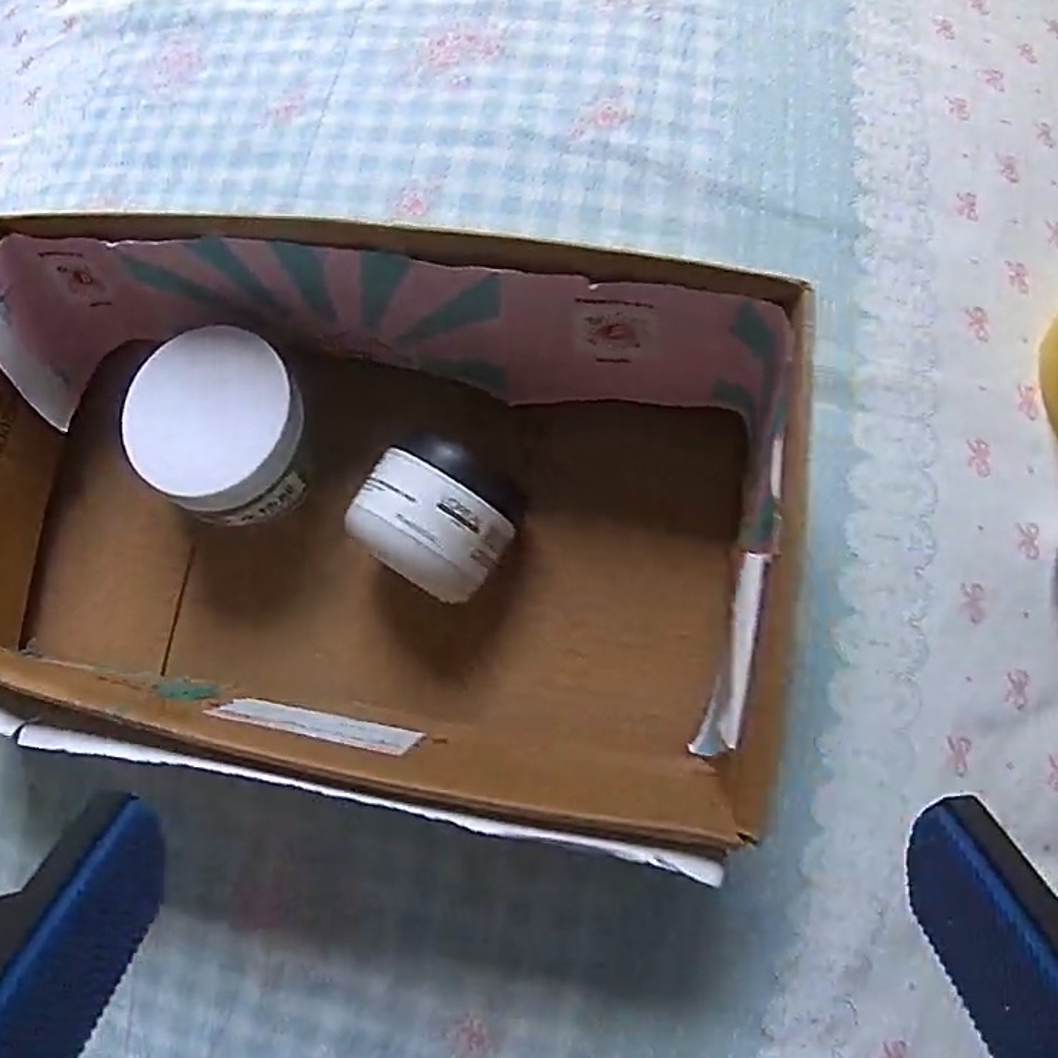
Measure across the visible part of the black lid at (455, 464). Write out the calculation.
Real size ≈ 4.8 cm
Endpoints: (413, 435), (525, 512)
Apparent size = √((525 - 413)² + (512 - 435)²) = 136 px
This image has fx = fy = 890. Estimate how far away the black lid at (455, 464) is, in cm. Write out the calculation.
Depth = focal length · real size / apparent size = 890 · 4.8 / 136 = 31.4 cm
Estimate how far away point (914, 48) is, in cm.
37.6
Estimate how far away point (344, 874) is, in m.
0.325
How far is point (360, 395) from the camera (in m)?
0.364
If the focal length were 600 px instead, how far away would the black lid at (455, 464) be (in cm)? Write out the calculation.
Depth = focal length · real size / apparent size = 600 · 4.8 / 136 = 21.2 cm
